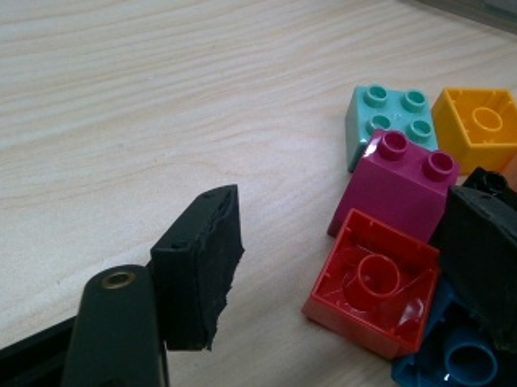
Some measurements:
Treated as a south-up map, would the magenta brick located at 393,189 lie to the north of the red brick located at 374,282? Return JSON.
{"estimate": "no"}
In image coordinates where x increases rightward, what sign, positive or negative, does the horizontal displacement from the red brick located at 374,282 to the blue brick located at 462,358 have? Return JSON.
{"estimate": "positive"}
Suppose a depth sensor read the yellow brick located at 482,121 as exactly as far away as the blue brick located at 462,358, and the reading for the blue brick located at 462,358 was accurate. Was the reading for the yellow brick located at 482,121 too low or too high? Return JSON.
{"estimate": "too low"}
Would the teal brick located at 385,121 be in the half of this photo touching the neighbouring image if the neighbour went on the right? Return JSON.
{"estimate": "yes"}
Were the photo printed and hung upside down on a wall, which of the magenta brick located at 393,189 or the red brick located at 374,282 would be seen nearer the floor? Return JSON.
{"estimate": "the magenta brick"}
